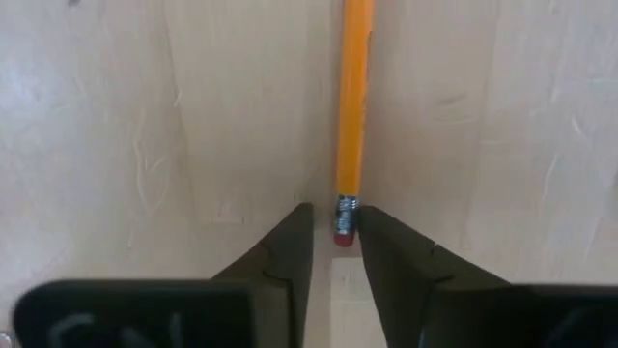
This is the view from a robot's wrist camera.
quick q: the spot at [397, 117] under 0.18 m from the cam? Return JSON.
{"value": true}

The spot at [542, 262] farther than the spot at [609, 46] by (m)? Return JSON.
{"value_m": 0.02}

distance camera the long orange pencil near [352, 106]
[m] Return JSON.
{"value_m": 0.08}

